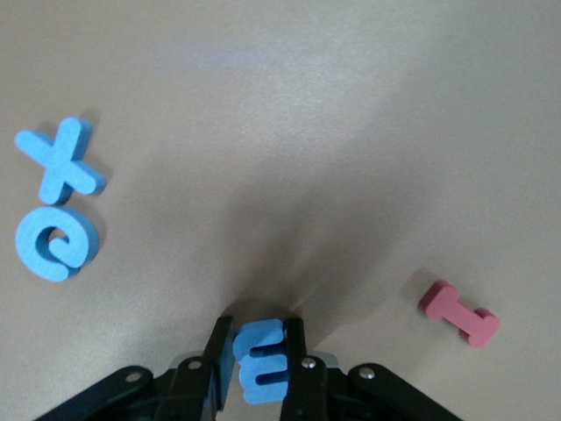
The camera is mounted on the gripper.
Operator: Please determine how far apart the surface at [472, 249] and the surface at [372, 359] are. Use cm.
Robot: 6.8 cm
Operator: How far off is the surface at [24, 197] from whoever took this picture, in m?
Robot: 0.149 m
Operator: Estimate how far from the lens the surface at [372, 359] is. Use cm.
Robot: 15.9 cm
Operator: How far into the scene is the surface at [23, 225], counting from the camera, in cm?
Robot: 14.5 cm
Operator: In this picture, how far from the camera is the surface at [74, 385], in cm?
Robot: 16.3 cm
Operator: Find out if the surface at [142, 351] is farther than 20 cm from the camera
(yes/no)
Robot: no
